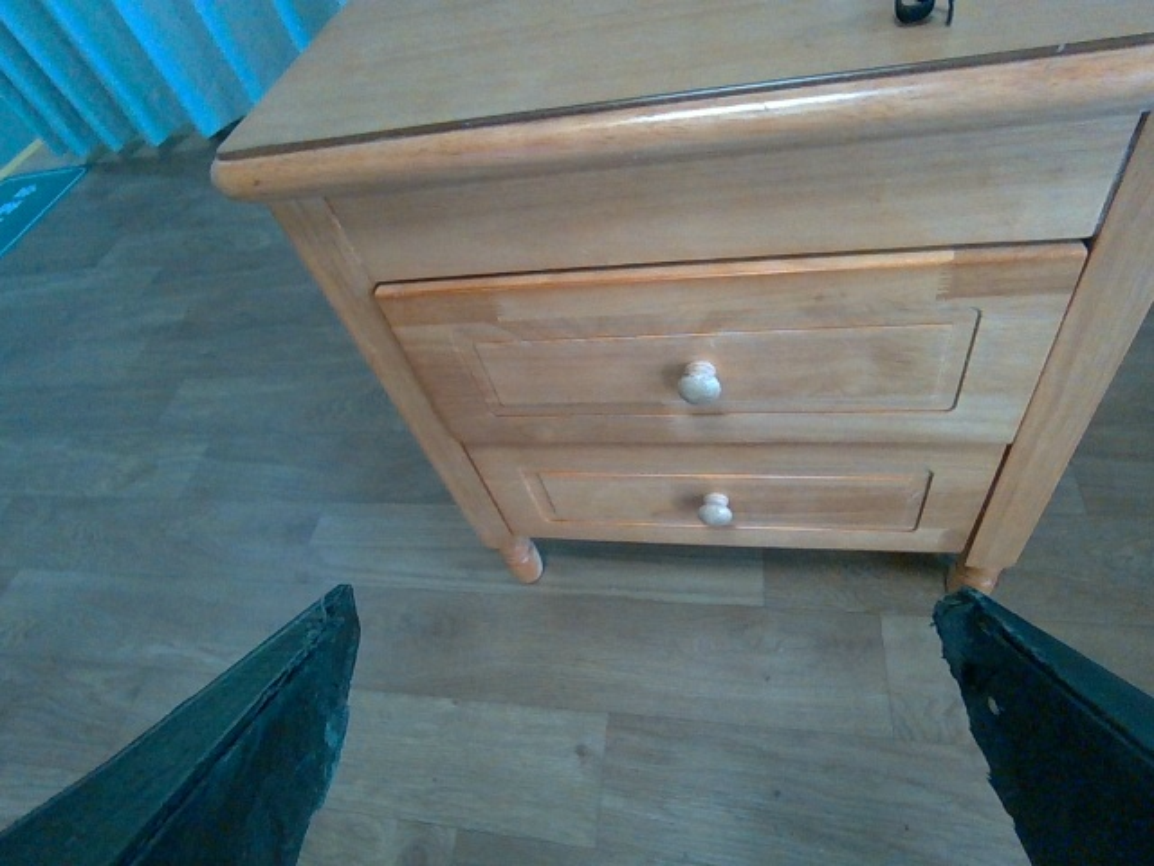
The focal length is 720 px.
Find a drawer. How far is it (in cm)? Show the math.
Location: (915, 347)
Endpoints: (419, 376), (1051, 342)
Span in pixels = √((1051 - 419)² + (376 - 342)²) = 633 px
True span ≈ 37.0 cm
Distance from the camera = focal length × true span / span in pixels = 720 × 37.0 / 633 = 42.1 cm
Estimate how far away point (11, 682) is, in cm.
82.0
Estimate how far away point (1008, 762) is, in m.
0.09
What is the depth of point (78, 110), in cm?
168.0
